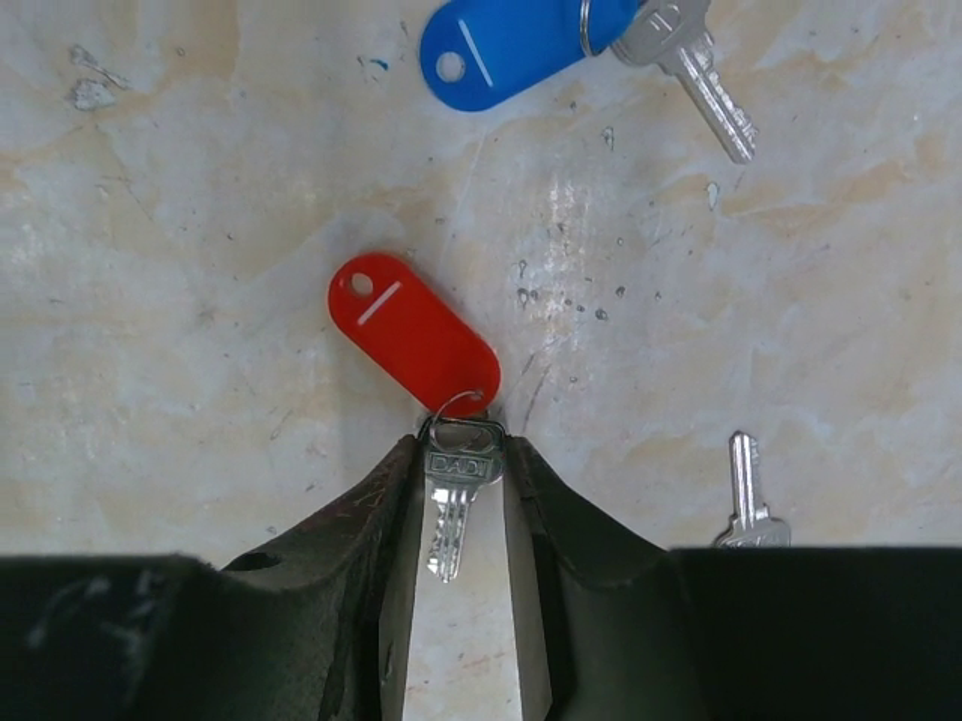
The red-tagged key at column 382, row 307 is how far from the camera? Round it.
Approx. 14cm
How far should the jaws open to grab the red-tagged key at column 382, row 307? Round it.
Approx. 2cm
Longest side of the red-tagged key at column 382, row 307 — how long? Round it.
Approx. 5cm
Report the point-to-point distance between the small key at column 669, row 36 and the red-tagged key at column 382, row 307. Round it.
Approx. 9cm
Range to the small key at column 669, row 36? Round it.
Approx. 13cm
